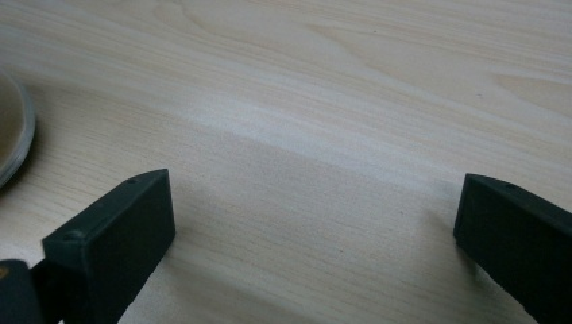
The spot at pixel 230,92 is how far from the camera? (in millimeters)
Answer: 166
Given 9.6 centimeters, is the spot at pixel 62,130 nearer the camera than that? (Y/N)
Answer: N
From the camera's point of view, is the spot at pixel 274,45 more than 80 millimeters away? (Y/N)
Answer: Y
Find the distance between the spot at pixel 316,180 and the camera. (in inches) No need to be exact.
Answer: 6
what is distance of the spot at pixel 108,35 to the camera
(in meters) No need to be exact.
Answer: 0.19
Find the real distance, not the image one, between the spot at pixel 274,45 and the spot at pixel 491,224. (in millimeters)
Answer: 151
